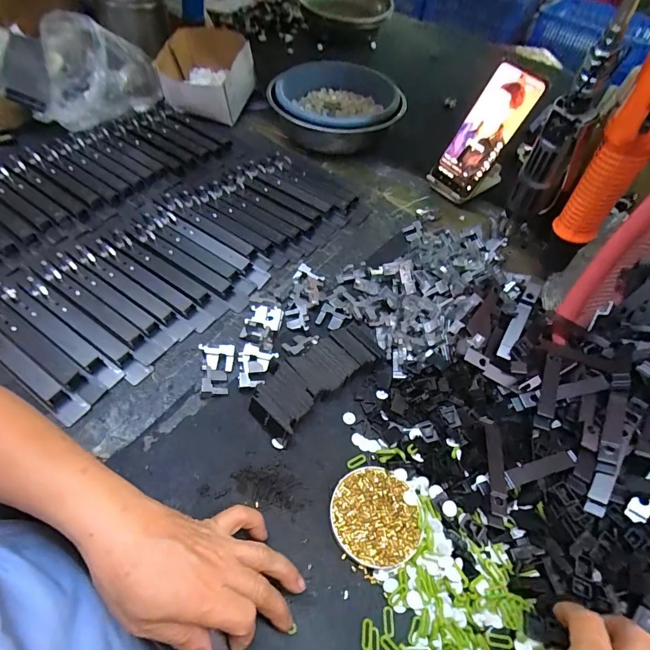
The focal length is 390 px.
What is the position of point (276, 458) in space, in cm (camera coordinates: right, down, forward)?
(-4.4, 12.1, 35.1)

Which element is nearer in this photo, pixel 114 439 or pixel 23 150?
pixel 114 439

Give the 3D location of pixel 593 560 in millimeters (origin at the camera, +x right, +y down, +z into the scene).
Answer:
(209, 185, 312)

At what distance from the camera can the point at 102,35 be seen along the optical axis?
54.8 centimetres

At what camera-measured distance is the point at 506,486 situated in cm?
33.0

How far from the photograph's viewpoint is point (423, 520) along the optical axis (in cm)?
32.3

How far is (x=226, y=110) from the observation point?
671 mm

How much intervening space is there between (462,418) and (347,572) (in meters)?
0.171

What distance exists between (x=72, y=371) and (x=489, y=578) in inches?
15.86

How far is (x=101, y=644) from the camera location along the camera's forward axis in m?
0.277

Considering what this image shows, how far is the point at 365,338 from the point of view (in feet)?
1.376

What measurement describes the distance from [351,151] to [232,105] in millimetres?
218

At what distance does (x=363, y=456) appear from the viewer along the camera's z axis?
1.184 feet

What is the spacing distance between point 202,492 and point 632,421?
0.394 metres

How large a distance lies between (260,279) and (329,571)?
31.8 cm

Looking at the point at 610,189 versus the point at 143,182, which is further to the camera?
the point at 143,182

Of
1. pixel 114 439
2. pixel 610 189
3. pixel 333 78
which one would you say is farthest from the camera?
pixel 333 78

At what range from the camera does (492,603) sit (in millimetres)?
287

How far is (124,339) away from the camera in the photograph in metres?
0.400

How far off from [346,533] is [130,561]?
162 mm

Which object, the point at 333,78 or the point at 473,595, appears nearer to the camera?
the point at 473,595

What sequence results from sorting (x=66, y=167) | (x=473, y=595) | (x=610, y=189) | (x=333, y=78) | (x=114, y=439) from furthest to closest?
(x=333, y=78), (x=66, y=167), (x=610, y=189), (x=114, y=439), (x=473, y=595)

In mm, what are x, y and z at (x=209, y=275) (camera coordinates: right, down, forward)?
(-137, -57, 463)
